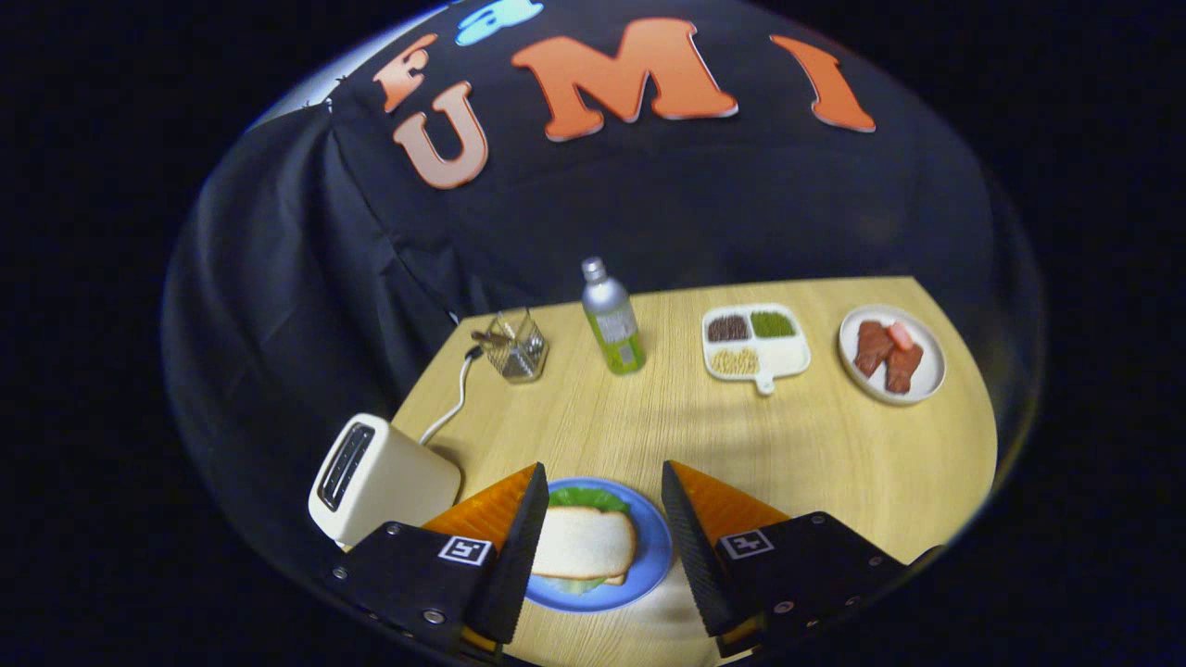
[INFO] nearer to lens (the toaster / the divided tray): the toaster
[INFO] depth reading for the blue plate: 23.3 cm
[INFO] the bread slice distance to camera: 25.2 cm
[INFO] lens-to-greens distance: 30.6 cm
